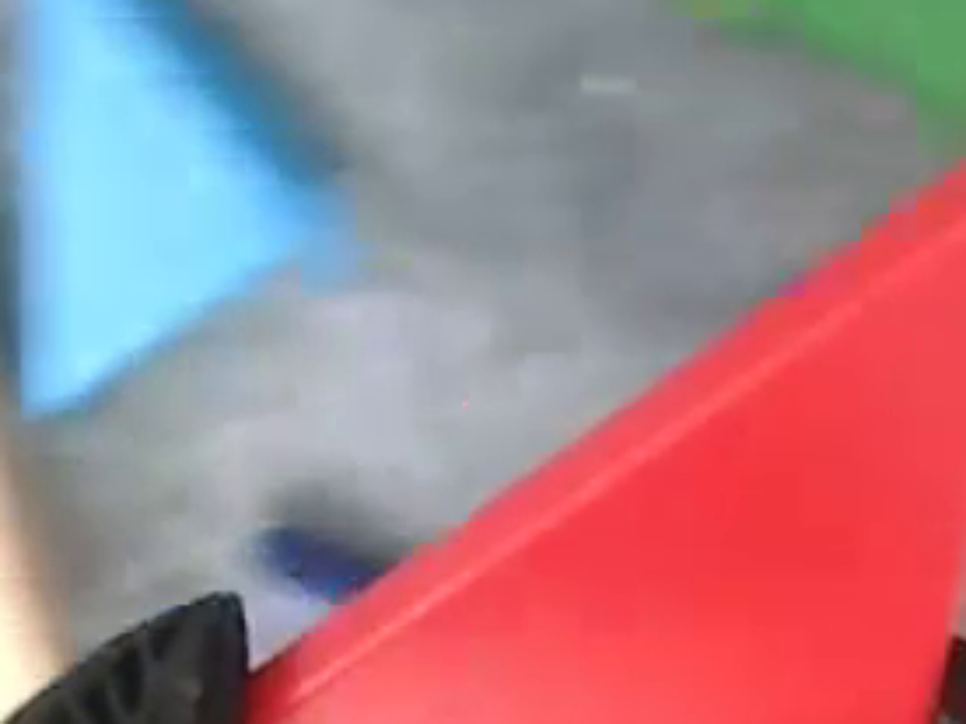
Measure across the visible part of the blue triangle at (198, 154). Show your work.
Real span ≈ 2.5 cm
Endpoints: (18, 157), (298, 153)
Span in pixels = √((298 - 18)² + (157 - 153)²) = 280 px
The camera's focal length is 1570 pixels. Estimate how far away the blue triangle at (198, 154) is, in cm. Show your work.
Depth = focal length × real span / span in pixels = 1570 × 2.5 / 280 = 14.0 cm
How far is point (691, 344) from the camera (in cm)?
15.5
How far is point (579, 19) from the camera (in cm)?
14.1
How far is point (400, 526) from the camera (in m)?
0.167
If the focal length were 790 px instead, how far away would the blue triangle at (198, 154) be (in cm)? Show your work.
Depth = focal length × real span / span in pixels = 790 × 2.5 / 280 = 7.1 cm
